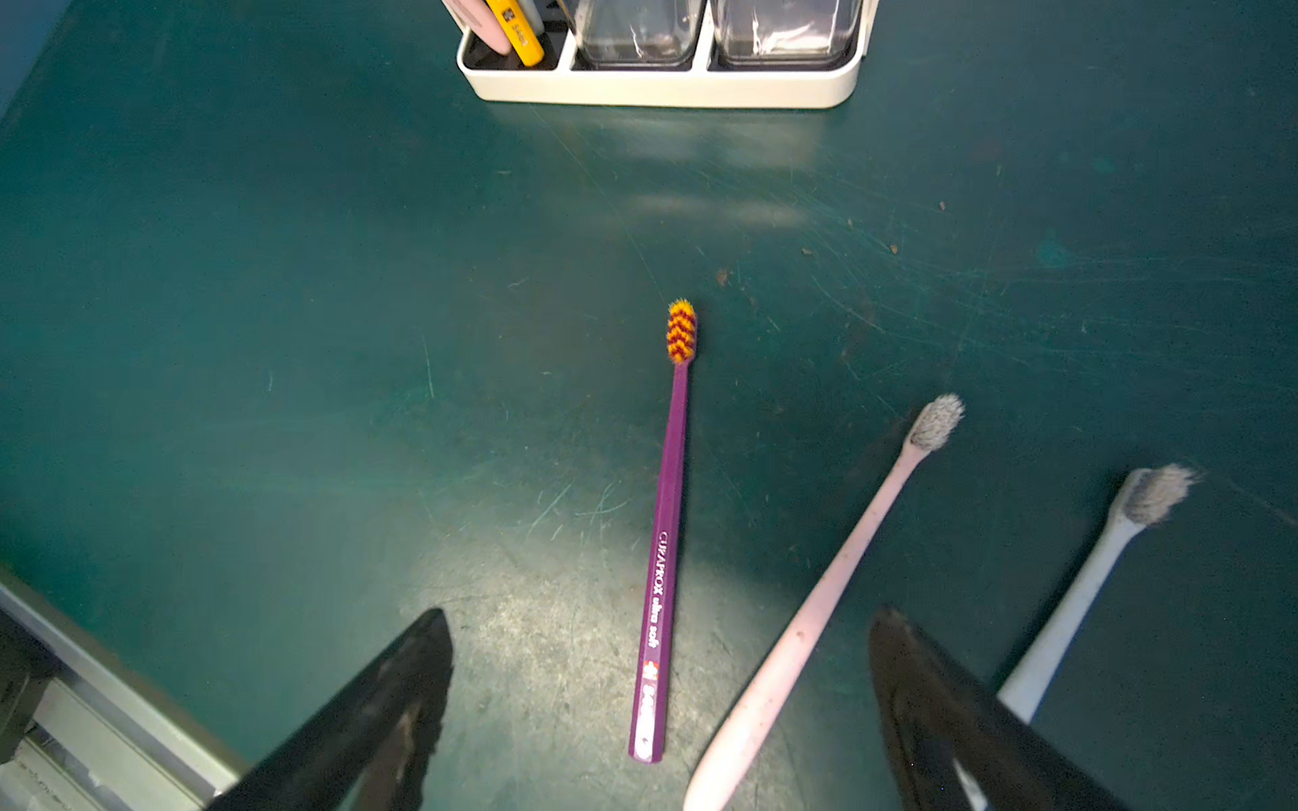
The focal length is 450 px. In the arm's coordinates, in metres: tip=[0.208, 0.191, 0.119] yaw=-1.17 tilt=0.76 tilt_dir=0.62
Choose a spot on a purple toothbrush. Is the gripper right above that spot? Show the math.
Purple toothbrush: at (667, 549)
Spot straight below the gripper: (705, 576)
Gap right in the picture ≈ -0.016 m
Gap up in the picture ≈ 0.010 m
Picture right, in the arm's axes = (cos(yaw), sin(yaw)) = (cos(-1.17), sin(-1.17)) = (0.390, -0.921)
Picture up, in the arm's axes = (-sin(yaw), cos(yaw)) = (0.921, 0.390)
Move = gap right · picture right + gap up · picture up = -0.016 · (0.390, -0.921) + 0.010 · (0.921, 0.390) = (0.003, 0.019) m
New position = tip + move = (0.208, 0.191) + (0.003, 0.019) = (0.211, 0.210) m
Length of the move = √(0.003² + 0.019²) = 0.019 m
Lined up (within 0.02 m)? 0.019 < 0.02, so yes
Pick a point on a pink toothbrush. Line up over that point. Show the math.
Pink toothbrush: at (828, 597)
Spot straight below the gripper: (705, 576)
Gap right in the picture ≈ 0.051 m
Gap up in the picture ≈ -0.006 m
Picture right, in the arm's axes = (cos(yaw), sin(yaw)) = (cos(-1.17), sin(-1.17)) = (0.390, -0.921)
Picture up, in the arm's axes = (-sin(yaw), cos(yaw)) = (0.921, 0.390)
Move = gap right · picture right + gap up · picture up = 0.051 · (0.390, -0.921) + (-0.006) · (0.921, 0.390) = (0.014, -0.049) m
New position = tip + move = (0.208, 0.191) + (0.014, -0.049) = (0.222, 0.142) m
Length of the move = √(0.014² + (-0.049)²) = 0.051 m
Lined up to begin with (within 0.02 m)? 0.051 ≥ 0.02, so no
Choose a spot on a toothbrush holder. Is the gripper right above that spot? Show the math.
Toothbrush holder: at (660, 92)
Spot straight below the gripper: (705, 576)
Gap right in the picture ≈ -0.018 m
Gap up in the picture ≈ 0.235 m
Picture right, in the arm's axes = (cos(yaw), sin(yaw)) = (cos(-1.17), sin(-1.17)) = (0.390, -0.921)
Picture up, in the arm's axes = (-sin(yaw), cos(yaw)) = (0.921, 0.390)
Move = gap right · picture right + gap up · picture up = -0.018 · (0.390, -0.921) + 0.235 · (0.921, 0.390) = (0.209, 0.108) m
New position = tip + move = (0.208, 0.191) + (0.209, 0.108) = (0.417, 0.299) m
Length of the move = √(0.209² + 0.108²) = 0.235 m
Lined up (within 0.02 m)? 0.235 ≥ 0.02, so no
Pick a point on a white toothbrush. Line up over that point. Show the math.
White toothbrush: at (1082, 597)
Spot straight below the gripper: (705, 576)
Gap right in the picture ≈ 0.142 m
Gap up in the picture ≈ -0.004 m
Picture right, in the arm's axes = (cos(yaw), sin(yaw)) = (cos(-1.17), sin(-1.17)) = (0.390, -0.921)
Picture up, in the arm's axes = (-sin(yaw), cos(yaw)) = (0.921, 0.390)
Move = gap right · picture right + gap up · picture up = 0.142 · (0.390, -0.921) + (-0.004) · (0.921, 0.390) = (0.052, -0.132) m
New position = tip + move = (0.208, 0.191) + (0.052, -0.132) = (0.260, 0.059) m
Length of the move = √(0.052² + (-0.132)²) = 0.142 m
Lined up to begin with (within 0.02 m)? 0.142 ≥ 0.02, so no
